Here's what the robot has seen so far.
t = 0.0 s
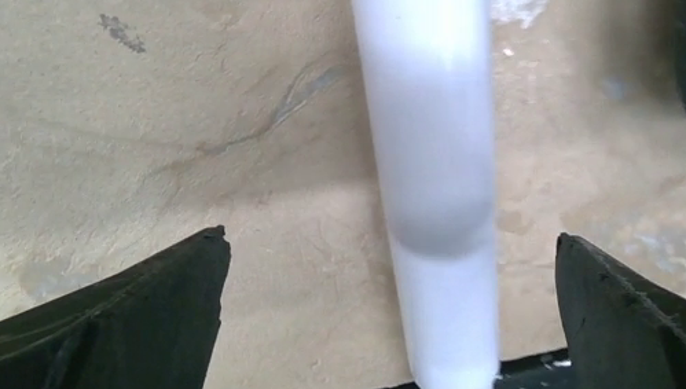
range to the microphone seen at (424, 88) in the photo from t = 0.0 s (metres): 0.142
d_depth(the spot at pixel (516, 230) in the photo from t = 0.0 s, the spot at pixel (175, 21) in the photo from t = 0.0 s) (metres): 0.044
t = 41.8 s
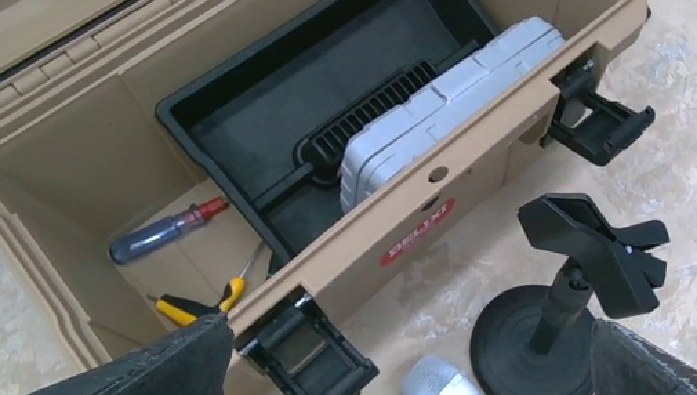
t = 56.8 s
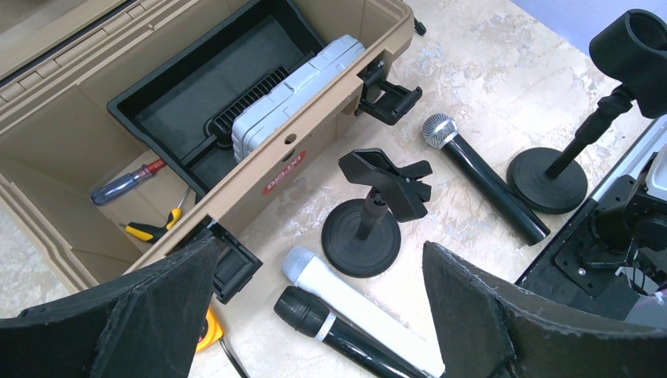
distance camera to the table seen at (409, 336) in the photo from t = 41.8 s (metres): 0.490
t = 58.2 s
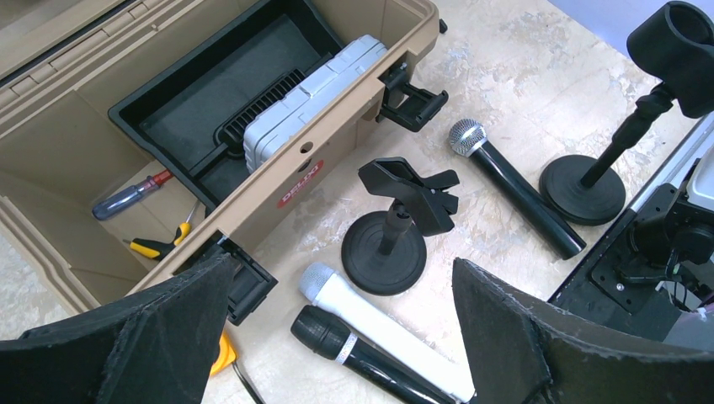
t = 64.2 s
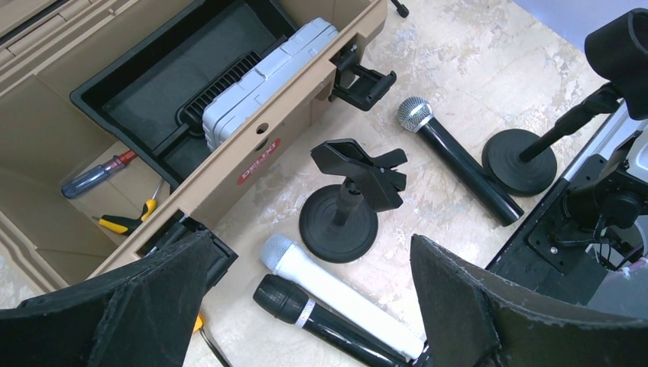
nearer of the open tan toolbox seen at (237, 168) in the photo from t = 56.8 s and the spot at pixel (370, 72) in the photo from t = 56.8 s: open tan toolbox seen at (237, 168) in the photo from t = 56.8 s
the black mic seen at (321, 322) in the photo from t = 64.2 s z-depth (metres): 0.393
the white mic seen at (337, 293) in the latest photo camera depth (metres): 0.405
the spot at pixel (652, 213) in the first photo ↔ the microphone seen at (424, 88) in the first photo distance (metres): 0.122
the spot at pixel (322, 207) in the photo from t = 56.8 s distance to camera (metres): 0.490
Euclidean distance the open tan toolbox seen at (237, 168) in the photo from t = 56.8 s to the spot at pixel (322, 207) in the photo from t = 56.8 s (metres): 0.194
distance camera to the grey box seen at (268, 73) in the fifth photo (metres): 0.356
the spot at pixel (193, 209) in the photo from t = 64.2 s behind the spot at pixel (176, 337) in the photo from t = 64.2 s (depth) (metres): 0.177
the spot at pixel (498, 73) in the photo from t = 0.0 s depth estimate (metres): 0.178
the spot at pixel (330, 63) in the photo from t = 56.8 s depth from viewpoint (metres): 0.398
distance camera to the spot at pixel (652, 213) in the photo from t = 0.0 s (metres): 0.209
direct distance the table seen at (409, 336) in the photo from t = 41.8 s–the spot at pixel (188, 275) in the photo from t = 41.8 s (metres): 0.199
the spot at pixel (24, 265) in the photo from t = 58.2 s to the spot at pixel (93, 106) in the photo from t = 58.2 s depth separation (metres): 0.073
